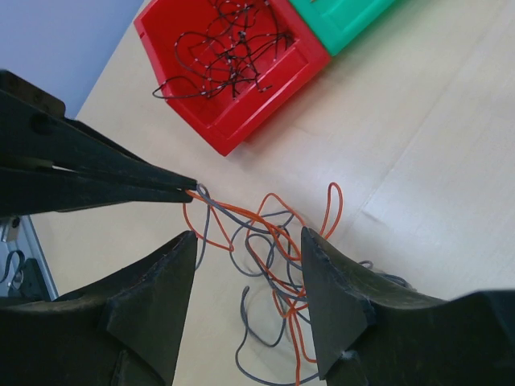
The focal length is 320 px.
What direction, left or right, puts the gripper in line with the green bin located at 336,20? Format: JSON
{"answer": "right"}
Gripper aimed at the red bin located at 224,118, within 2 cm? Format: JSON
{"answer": false}
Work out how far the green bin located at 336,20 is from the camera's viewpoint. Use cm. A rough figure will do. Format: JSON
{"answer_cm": 23}
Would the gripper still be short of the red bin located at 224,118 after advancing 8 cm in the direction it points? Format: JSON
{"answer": true}
